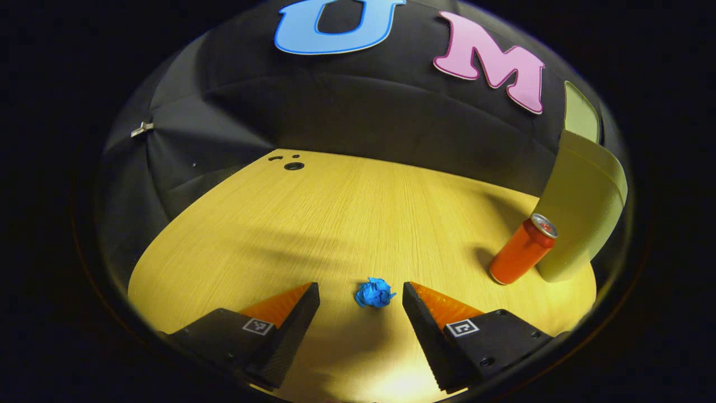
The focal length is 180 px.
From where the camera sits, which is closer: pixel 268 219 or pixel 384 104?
pixel 268 219

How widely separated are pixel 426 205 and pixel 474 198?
17.8 centimetres

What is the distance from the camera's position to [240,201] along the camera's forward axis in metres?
0.280

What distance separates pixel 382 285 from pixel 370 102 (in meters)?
0.424

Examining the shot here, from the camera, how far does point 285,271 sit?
0.181 meters

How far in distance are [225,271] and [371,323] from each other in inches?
7.04

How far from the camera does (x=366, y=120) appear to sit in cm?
40.3

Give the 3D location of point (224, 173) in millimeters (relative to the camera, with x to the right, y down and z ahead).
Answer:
(-448, -128, 468)

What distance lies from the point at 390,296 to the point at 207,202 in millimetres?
364

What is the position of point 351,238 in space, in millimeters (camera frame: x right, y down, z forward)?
(-9, 50, 243)

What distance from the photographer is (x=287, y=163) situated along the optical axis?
0.452 m

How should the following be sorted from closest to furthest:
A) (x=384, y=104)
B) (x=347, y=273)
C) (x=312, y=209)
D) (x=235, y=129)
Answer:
(x=347, y=273) → (x=312, y=209) → (x=384, y=104) → (x=235, y=129)

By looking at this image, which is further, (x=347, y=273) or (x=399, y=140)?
(x=399, y=140)

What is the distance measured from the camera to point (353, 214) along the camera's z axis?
291 mm

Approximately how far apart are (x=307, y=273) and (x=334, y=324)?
0.073 metres

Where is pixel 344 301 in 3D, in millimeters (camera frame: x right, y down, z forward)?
(-14, 111, 161)

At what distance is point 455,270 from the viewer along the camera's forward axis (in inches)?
8.12

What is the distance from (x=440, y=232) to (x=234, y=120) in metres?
0.640

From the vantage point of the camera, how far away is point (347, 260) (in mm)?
209

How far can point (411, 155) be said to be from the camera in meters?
0.474

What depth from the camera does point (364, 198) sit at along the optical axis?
0.336 metres

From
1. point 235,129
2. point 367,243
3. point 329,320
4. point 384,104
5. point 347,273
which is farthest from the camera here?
point 235,129

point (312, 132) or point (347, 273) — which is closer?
point (347, 273)
